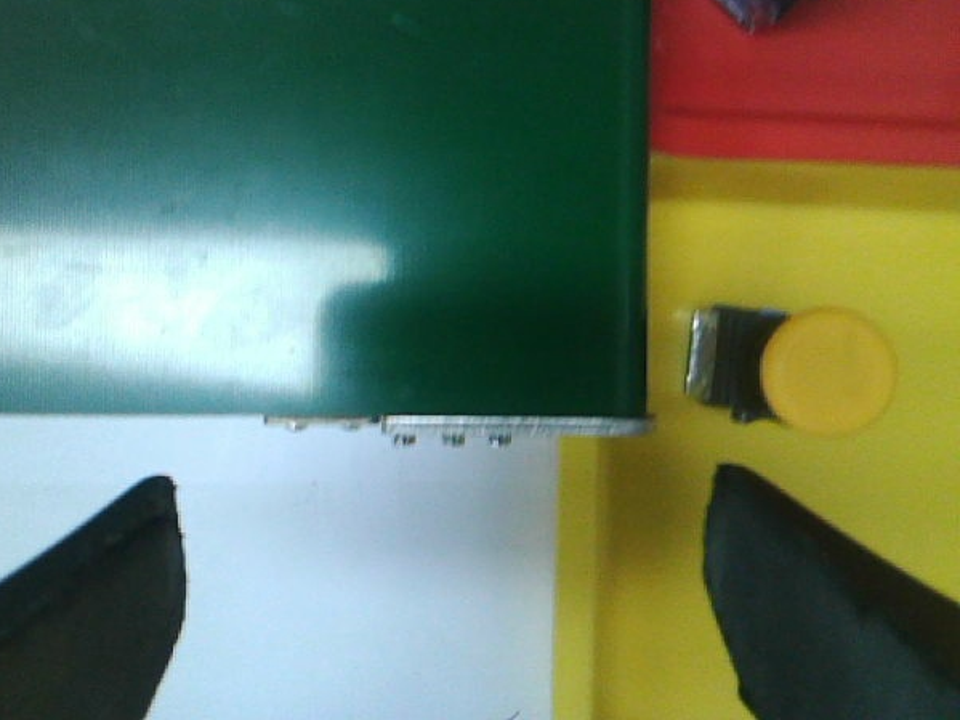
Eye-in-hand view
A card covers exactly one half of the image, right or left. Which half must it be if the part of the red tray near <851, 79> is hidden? Right
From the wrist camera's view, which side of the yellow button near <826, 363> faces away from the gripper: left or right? Right
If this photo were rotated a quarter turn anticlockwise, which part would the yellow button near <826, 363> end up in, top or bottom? Top
